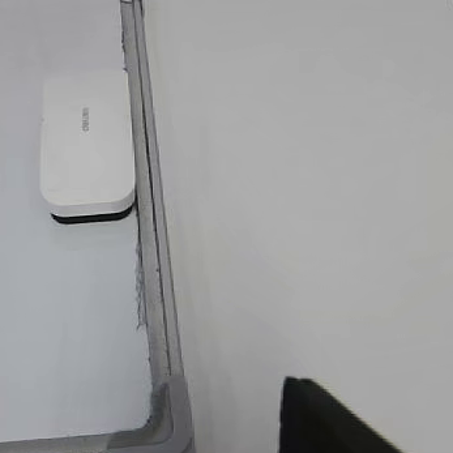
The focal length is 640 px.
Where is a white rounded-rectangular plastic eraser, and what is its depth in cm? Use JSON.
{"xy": [86, 169], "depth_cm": 42.5}
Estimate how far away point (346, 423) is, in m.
0.101
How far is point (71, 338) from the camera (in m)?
0.379
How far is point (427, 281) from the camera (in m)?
0.391
